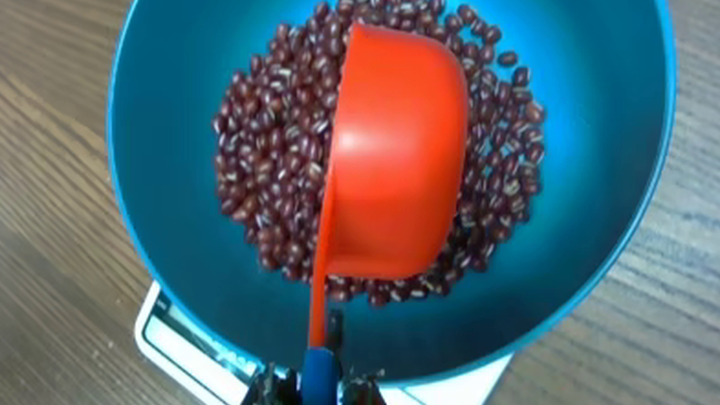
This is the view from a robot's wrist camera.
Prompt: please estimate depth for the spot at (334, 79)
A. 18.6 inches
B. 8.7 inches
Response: B.

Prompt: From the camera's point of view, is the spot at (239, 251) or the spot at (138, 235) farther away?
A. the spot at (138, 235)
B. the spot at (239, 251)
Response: B.

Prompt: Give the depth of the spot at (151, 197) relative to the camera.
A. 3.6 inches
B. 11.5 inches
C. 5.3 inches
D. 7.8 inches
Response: D.

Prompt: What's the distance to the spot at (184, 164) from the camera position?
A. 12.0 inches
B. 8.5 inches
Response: B.

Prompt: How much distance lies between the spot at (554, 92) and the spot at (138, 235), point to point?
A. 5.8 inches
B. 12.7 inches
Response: A.

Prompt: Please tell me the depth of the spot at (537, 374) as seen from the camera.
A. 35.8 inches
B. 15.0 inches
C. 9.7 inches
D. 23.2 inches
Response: C.

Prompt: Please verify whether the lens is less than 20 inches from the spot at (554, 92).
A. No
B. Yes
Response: B.

